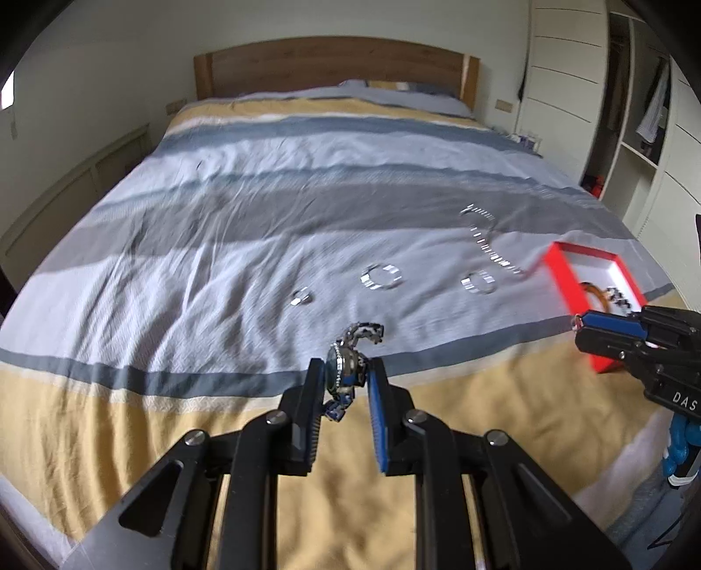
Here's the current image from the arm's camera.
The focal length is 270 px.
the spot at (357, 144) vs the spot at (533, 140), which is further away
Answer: The spot at (533, 140), I'd say.
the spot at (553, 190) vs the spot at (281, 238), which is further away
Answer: The spot at (553, 190), I'd say.
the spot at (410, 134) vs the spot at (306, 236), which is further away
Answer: The spot at (410, 134), I'd say.
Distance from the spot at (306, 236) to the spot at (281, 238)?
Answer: Estimated: 3.3 cm.
